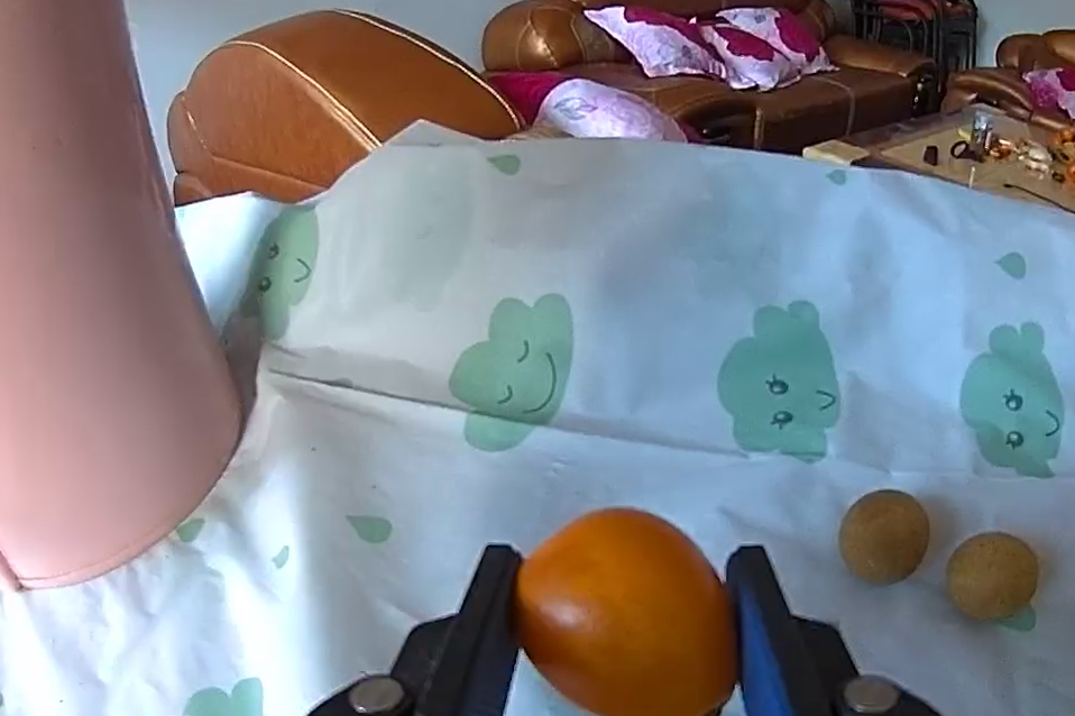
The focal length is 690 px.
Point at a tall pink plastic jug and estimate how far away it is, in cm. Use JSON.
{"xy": [115, 407], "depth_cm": 17.1}
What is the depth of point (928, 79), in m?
3.03
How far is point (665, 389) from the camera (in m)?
0.24
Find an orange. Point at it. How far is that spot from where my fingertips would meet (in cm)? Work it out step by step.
Where the fingertips would meet: pixel (620, 572), depth ≈ 13.1 cm
Orange: pixel (619, 609), depth ≈ 9.7 cm
Forward = object depth - fingertip depth = 9.7 - 13.1 = -3.4 cm
Right of the fingertips ≈ 0.0 cm
Down from the fingertips ≈ -0.3 cm
Distance = sqrt(forward^2 + right^2 + down^2) = sqrt((-3.4)^2 + 0.0^2 + (-0.3)^2) = 3.4 cm
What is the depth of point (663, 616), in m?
0.10
